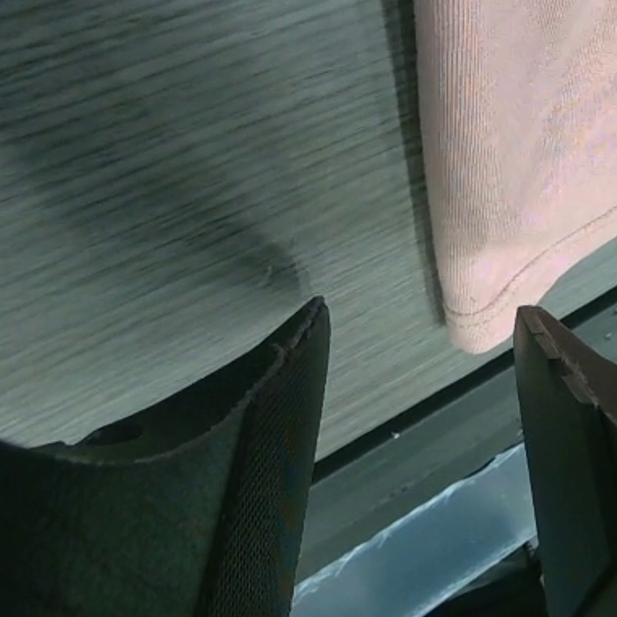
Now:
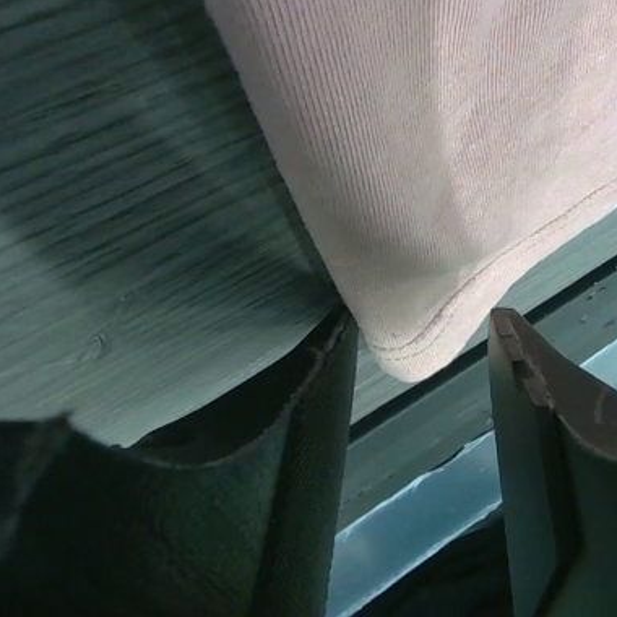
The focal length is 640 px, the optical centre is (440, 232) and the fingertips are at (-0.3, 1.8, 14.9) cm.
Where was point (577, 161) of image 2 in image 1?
out of view
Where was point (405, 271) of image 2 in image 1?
[491, 237]
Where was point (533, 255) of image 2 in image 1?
[580, 249]
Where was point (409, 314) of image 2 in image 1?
[482, 283]
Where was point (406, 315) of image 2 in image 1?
[480, 284]
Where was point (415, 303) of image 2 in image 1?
[488, 274]
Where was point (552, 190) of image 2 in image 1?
[601, 188]
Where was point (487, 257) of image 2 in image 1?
[547, 242]
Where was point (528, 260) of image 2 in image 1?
[576, 253]
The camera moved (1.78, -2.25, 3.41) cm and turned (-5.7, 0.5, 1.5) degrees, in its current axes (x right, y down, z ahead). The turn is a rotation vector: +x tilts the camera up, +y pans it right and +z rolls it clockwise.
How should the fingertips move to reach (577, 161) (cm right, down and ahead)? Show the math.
Same point in image 1: out of view, so can't triangulate
Depth by eye ≈ 14.3 cm
Right of the camera = (x - centre x) * depth / focal length = (577 - 440) * 14.3 / 640 = 3.1 cm
Down from the camera = (y - centre y) * depth / focal length = (161 - 232) * 14.3 / 640 = -1.6 cm
Offset = (right, down, depth) - fingertips = (3.1, -1.6, 14.3) - (-0.3, 1.8, 14.9) = (3.4, -3.4, -0.6) cm
Between the fingers? no
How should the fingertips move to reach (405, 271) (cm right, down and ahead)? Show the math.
Same point in image 1: (491, 237)
Lens distortion: small
Corrected for the turn = (491, 237) rotated by (5.7, -0.5, -1.5) degrees = (485, 172)
Parallax in y = 172 - 271 = -99 px
Pixels from centre = 172 - 232 = -60 px
Depth = (focal length * move down - pixels from centre * move ahead) / parallax = (640 * (-2.25) - (-60) * 3.41) / (-99) = (-1440 - (-204.6)) / (-99) = -1235.4 / (-99) = 12.5 cm
Right of the camera = (x - centre x) * depth / focal length = (405 - 440) * 12.5 / 640 = -0.7 cm
Down from the camera = (y - centre y) * depth / focal length = (271 - 232) * 12.5 / 640 = 0.8 cm
Offset = (right, down, depth) - fingertips = (-0.7, 0.8, 12.5) - (-0.3, 1.8, 14.9) = (-0.4, -1.0, -2.4) cm
Between the fingers? no
